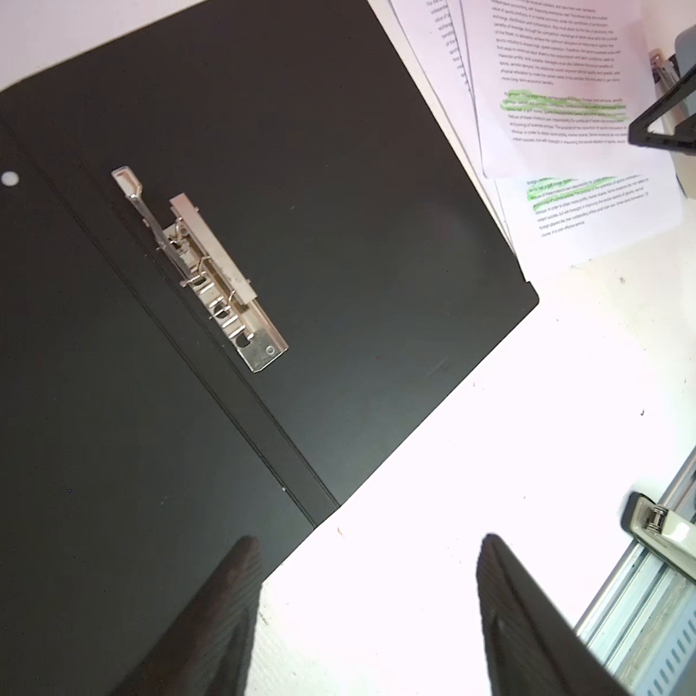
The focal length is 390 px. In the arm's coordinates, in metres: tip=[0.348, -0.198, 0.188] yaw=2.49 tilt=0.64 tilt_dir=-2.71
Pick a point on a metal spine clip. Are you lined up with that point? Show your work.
Metal spine clip: pixel (188, 242)
Going straight down, the gripper lands at: (272, 448)
Error right in the picture ≈ -0.055 m
Error up in the picture ≈ 0.125 m
Picture right, in the arm's axes = (cos(yaw), sin(yaw)) = (cos(2.49), sin(2.49)) = (-0.795, 0.606)
Picture up, in the arm's axes = (-sin(yaw), cos(yaw)) = (-0.606, -0.795)
Move = error right × picture right + error up × picture up = -0.055 × (-0.795, 0.606) + 0.125 × (-0.606, -0.795) = (-0.032, -0.133) m
Goal = tip + move = (0.348, -0.198) + (-0.032, -0.133) = (0.316, -0.331) m
Length of the move = √((-0.032)² + (-0.133)²) = 0.137 m
Lined up (within 0.02 m)? 0.137 ≥ 0.02, so no
